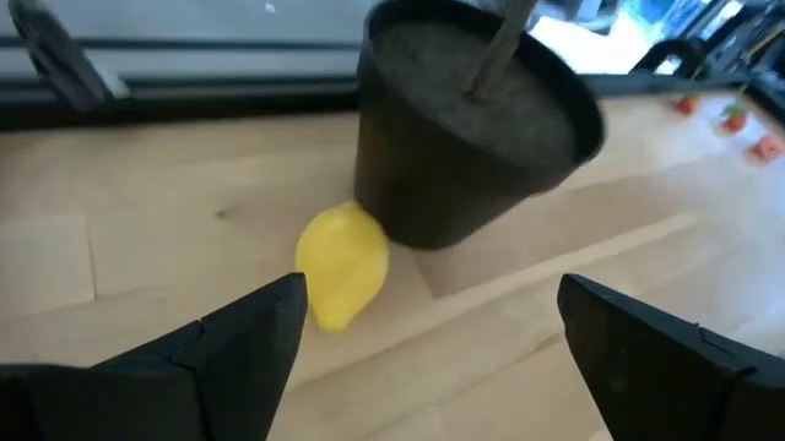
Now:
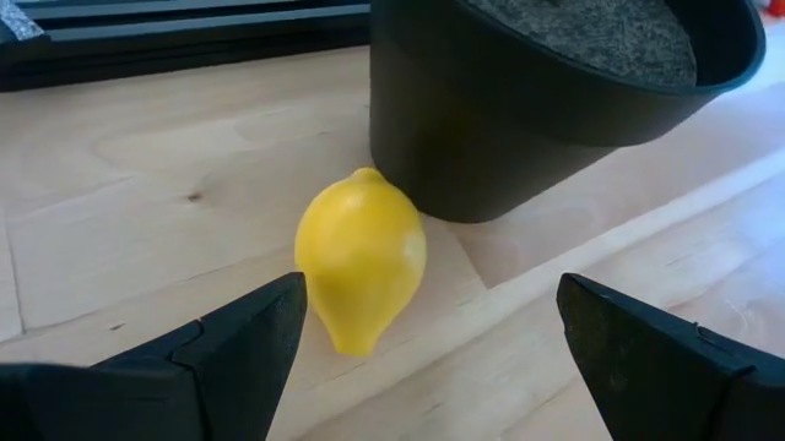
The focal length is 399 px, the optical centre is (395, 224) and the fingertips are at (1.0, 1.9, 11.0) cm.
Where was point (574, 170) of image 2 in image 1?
[496, 214]
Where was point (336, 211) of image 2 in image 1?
[326, 230]
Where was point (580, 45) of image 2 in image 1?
[495, 132]
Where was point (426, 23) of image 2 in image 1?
[393, 113]
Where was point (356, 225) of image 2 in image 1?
[339, 241]
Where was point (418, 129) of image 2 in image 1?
[389, 177]
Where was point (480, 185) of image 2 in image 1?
[431, 219]
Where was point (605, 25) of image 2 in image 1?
[515, 120]
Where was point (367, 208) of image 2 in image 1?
[348, 230]
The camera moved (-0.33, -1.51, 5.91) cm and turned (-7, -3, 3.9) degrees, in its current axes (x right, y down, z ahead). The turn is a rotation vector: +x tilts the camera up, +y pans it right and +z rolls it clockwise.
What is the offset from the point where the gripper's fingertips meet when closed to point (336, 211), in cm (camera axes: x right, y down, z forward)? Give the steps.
In image 1: (326, 230)
Lens distortion: small
Without the rotation = (326, 230) rotated by (7, 3, -3.9) degrees = (346, 185)
Parallax in y = 185 - 211 = -26 px
Pixels from centre = 185 - 224 = -39 px
Depth = (focal length × move down - pixels from centre × move ahead) / parallax = (399 × (-1.51) - (-39) × 5.91) / (-26) = (-602.49 - (-230.49)) / (-26) = -372 / (-26) = 14.3 cm
Right of the camera = (x - centre x) × depth / focal length = (336 - 395) × 14.3 / 399 = -2.1 cm
Down from the camera = (y - centre y) × depth / focal length = (211 - 224) × 14.3 / 399 = -0.5 cm
From the fingertips = (right, down, depth) - fingertips = (-2.1, -0.5, 14.3) - (1.0, 1.9, 11.0) = (-3.1, -2.4, 3.3) cm
Between the fingers? no
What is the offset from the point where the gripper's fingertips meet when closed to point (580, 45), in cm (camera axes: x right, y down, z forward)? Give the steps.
In image 1: (495, 132)
Lens distortion: small
Without the rotation = (495, 132) rotated by (7, 3, -3.9) degrees = (513, 69)
Parallax in x = 513 - 580 = -67 px
Pixels from centre = 513 - 395 = 118 px
Depth = (focal length × move right - pixels from centre × move ahead) / parallax = (399 × (-0.33) - 118 × 5.91) / (-67) = (-131.67 - 697.38) / (-67) = -829.05 / (-67) = 12.4 cm
Right of the camera = (x - centre x) × depth / focal length = (580 - 395) × 12.4 / 399 = 5.7 cm
Down from the camera = (y - centre y) × depth / focal length = (45 - 224) × 12.4 / 399 = -5.6 cm
From the fingertips = (right, down, depth) - fingertips = (5.7, -5.6, 12.4) - (1.0, 1.9, 11.0) = (4.7, -7.5, 1.4) cm
Between the fingers? no
